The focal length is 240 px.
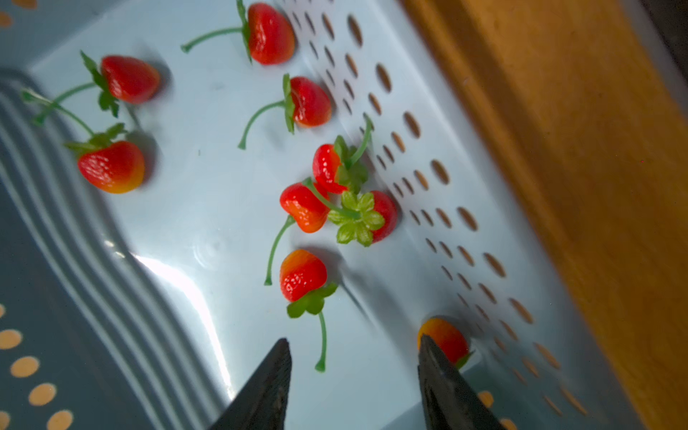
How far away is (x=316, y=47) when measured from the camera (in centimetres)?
11.4

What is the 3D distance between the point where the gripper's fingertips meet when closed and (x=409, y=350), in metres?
0.059

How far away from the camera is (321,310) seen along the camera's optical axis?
0.448 ft

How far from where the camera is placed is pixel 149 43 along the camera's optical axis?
0.134 m

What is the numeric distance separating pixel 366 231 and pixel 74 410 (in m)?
0.164

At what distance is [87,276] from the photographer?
0.135 m

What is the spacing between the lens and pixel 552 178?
0.143m

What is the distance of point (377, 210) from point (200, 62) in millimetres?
126

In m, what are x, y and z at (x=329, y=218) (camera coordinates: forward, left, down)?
(0.125, 0.008, 0.002)

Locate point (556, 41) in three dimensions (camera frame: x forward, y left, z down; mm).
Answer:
(142, -125, -95)

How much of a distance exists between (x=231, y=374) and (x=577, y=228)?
217mm

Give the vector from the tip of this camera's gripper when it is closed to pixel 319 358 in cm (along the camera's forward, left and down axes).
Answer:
(4.2, 1.5, 2.6)

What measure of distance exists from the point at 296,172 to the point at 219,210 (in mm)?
48

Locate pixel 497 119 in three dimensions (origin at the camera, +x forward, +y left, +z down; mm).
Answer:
(142, -90, -52)

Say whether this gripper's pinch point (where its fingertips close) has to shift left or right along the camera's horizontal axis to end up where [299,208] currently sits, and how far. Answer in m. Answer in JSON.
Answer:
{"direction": "left", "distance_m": 0.024}

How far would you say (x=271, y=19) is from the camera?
121mm

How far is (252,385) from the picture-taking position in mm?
74

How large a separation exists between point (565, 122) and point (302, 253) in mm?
170

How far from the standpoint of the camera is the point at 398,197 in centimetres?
12.4

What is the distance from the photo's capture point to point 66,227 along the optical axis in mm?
135

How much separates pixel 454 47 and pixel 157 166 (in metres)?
0.182

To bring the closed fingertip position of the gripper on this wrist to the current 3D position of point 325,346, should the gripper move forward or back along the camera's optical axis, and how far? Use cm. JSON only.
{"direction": "forward", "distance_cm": 4.1}
